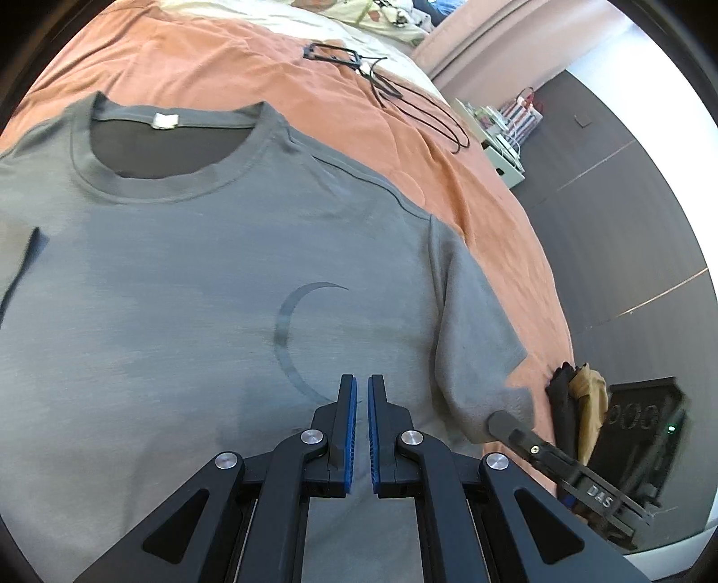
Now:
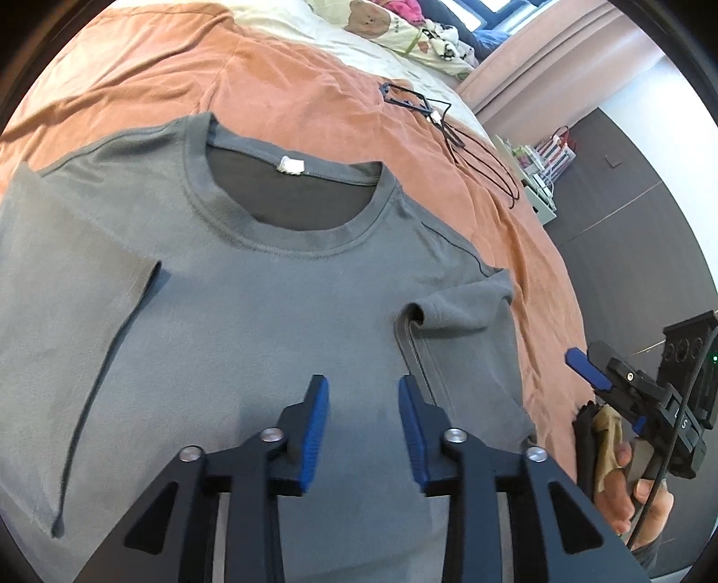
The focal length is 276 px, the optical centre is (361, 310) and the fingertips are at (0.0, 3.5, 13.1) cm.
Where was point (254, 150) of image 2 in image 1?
[135, 115]
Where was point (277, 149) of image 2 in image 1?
[156, 109]
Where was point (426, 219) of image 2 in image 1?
[320, 153]
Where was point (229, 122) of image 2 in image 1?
[119, 97]
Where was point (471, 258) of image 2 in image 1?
[386, 193]
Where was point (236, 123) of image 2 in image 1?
[128, 96]
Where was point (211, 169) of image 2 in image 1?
[91, 140]
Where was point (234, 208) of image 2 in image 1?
[99, 169]
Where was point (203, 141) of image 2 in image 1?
[89, 117]
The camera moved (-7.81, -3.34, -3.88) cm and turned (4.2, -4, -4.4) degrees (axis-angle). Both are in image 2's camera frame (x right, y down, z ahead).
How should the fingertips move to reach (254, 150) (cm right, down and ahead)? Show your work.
In image 1: (135, 115)
Lens distortion: too large to triangulate
Estimated depth: about 18.3 cm
Right of the camera: about -8.6 cm
Down from the camera: about -12.9 cm
Offset = (right, down, depth) - fingertips = (-8.6, -12.9, 18.3) - (0.0, 3.5, 13.1) = (-8.6, -16.4, 5.2) cm
Is that point where the fingertips would close? no
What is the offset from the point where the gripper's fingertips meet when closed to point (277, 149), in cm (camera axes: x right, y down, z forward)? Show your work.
In image 1: (156, 109)
Lens distortion: too large to triangulate
Estimated depth: about 19.6 cm
Right of the camera: about -7.1 cm
Down from the camera: about -13.6 cm
Offset = (right, down, depth) - fingertips = (-7.1, -13.6, 19.6) - (0.0, 3.5, 13.1) = (-7.1, -17.1, 6.5) cm
Is that point where the fingertips would close? no
